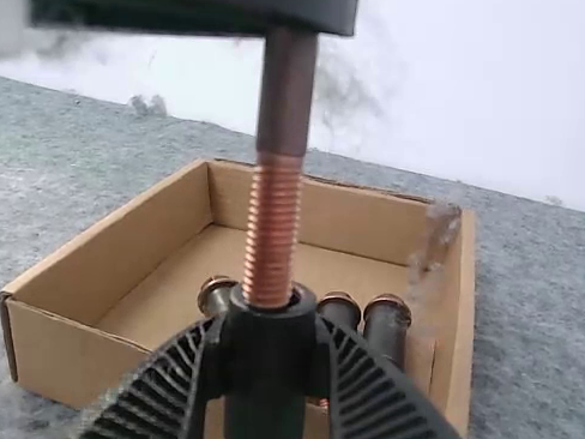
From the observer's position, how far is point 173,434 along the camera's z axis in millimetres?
88

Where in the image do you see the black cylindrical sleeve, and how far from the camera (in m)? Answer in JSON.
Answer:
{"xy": [266, 388], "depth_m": 0.114}

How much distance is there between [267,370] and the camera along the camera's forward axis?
0.368 feet

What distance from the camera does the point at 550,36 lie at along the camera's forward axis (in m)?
0.406

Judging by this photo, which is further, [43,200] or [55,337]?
[43,200]

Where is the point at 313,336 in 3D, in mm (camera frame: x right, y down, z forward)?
(4, 25, 115)

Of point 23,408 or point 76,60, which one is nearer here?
point 23,408

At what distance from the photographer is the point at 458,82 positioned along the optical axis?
1.444 feet

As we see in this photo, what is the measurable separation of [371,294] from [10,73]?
0.534 metres

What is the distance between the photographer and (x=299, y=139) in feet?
0.337

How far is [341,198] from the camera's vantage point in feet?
1.025

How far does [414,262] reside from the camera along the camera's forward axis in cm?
31.8

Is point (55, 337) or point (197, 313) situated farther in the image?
point (197, 313)

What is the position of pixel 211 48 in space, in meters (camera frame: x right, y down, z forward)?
(-0.077, -0.162, 0.513)

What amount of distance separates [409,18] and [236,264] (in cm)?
25.1

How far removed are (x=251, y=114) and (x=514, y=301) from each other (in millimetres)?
309

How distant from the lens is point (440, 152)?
1.543 feet

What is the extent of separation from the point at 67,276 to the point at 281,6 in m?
0.190
